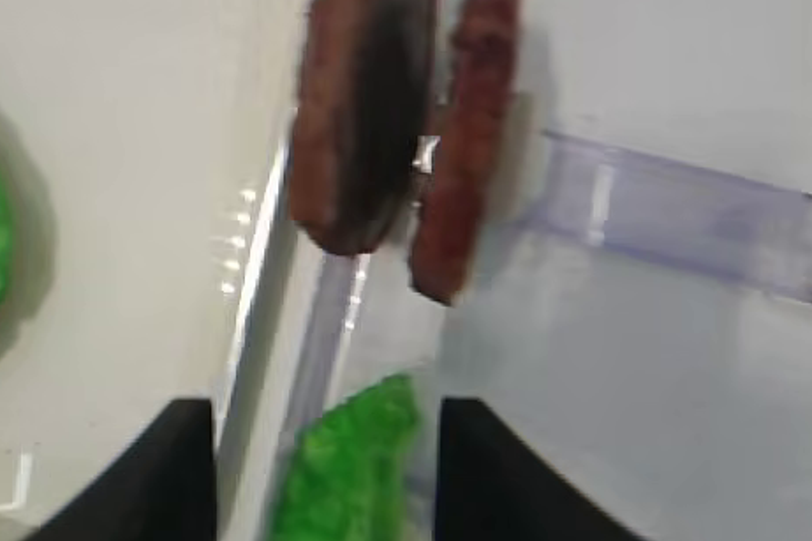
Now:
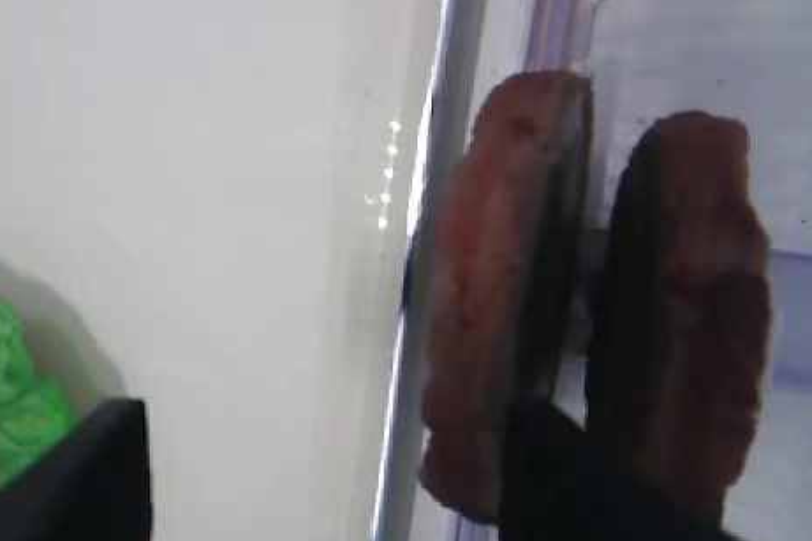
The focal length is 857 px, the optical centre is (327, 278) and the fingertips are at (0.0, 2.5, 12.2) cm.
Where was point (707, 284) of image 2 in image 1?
[476, 39]
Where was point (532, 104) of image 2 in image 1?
out of view
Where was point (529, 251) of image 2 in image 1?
[366, 24]
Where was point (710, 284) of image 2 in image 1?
[478, 39]
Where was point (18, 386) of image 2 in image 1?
out of view
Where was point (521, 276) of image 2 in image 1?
[362, 34]
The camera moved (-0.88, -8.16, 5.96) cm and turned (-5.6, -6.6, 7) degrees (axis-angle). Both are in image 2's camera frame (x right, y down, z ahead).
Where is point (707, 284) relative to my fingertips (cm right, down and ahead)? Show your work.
Match in image 1: (476, 39)
Lens distortion: small
Without the rotation = (476, 39) rotated by (5.6, 6.6, -7) degrees = (549, -85)
Disparity in y = -85 - 284 = -369 px
Pixels from centre = -85 - 278 = -363 px
Depth = (focal length · move down - pixels from centre · move ahead) / disparity = (857 · (-8.16) - (-363) · 5.96) / (-369) = (-6993.12 - (-2163.48)) / (-369) = -4829.64 / (-369) = 13.1 cm
Right of the camera = (x - centre x) · depth / focal length = (707 - 327) · 13.1 / 857 = 5.8 cm
Down from the camera = (y - centre y) · depth / focal length = (284 - 278) · 13.1 / 857 = 0.1 cm
From the fingertips = (right, down, depth) - fingertips = (5.8, 0.1, 13.1) - (0.0, 2.5, 12.2) = (5.8, -2.4, 0.9) cm
Would closing now pinch that exact spot? no
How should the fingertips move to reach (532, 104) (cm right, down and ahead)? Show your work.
Match in image 1: out of view, so can't triangulate
Depth by eye ≈ 15.4 cm
Right of the camera = (x - centre x) · depth / focal length = (532 - 327) · 15.4 / 857 = 3.7 cm
Down from the camera = (y - centre y) · depth / focal length = (104 - 278) · 15.4 / 857 = -3.1 cm
From the fingertips = (right, down, depth) - fingertips = (3.7, -3.1, 15.4) - (0.0, 2.5, 12.2) = (3.7, -5.6, 3.2) cm
Would closing now pinch that exact spot? no
